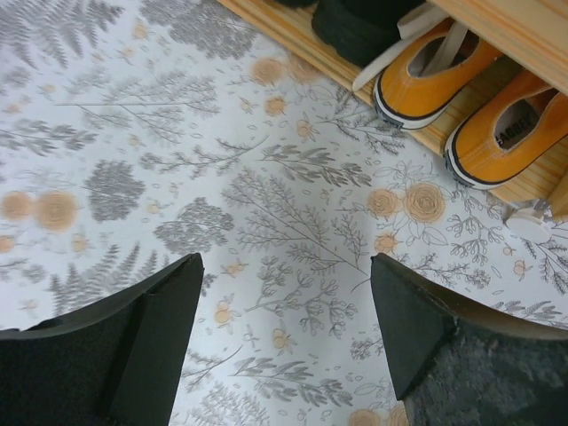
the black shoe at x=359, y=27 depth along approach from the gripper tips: 23 centimetres.
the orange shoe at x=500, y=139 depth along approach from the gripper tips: 14 centimetres.
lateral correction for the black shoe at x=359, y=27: Right.
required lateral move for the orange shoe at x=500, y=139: Right.
